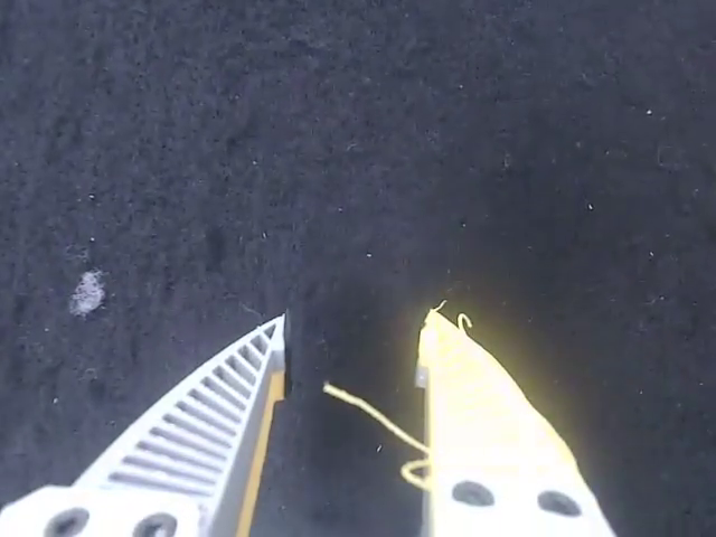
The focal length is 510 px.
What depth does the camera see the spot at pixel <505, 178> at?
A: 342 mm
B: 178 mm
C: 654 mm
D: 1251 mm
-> B
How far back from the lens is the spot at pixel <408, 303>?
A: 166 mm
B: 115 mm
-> A
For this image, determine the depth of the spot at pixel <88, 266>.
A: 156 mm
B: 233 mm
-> A
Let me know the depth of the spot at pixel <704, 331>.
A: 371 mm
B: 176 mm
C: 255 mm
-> B
